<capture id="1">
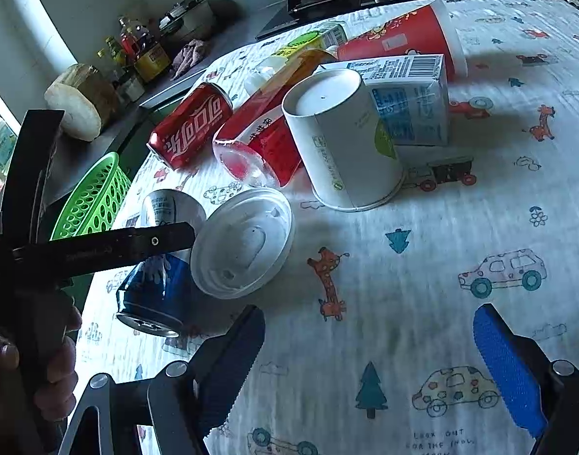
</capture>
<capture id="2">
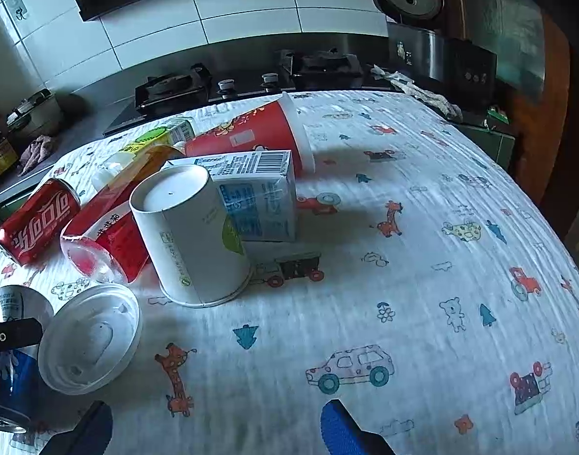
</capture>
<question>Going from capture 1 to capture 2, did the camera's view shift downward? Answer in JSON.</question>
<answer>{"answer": "no"}</answer>
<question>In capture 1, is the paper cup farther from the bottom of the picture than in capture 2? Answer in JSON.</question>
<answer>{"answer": "yes"}</answer>
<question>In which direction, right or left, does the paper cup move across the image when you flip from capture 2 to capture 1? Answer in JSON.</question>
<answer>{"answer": "right"}</answer>
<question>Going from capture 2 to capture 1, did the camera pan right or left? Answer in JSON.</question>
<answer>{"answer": "left"}</answer>
